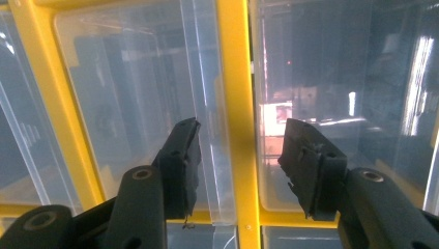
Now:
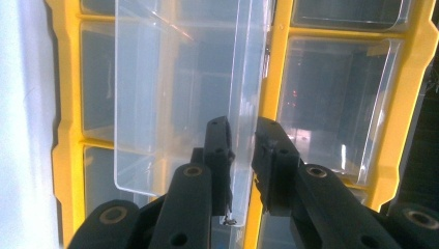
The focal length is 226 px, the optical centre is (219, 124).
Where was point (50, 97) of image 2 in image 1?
out of view
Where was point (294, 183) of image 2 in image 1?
on the gripper
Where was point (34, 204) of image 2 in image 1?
out of view
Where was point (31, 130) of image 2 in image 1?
out of view
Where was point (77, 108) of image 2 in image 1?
out of view
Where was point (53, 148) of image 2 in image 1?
out of view
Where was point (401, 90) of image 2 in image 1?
out of view
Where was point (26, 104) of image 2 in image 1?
out of view
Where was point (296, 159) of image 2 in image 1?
on the gripper
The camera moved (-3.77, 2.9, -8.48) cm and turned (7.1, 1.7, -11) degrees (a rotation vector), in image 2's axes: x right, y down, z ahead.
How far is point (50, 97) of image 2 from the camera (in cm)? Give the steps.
Same point in image 1: out of view, so can't triangulate
Depth by eye ≈ 21.8 cm
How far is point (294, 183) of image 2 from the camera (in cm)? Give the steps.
Same point in image 1: it moves with the camera, so can't triangulate
Depth by eye ≈ 7.4 cm
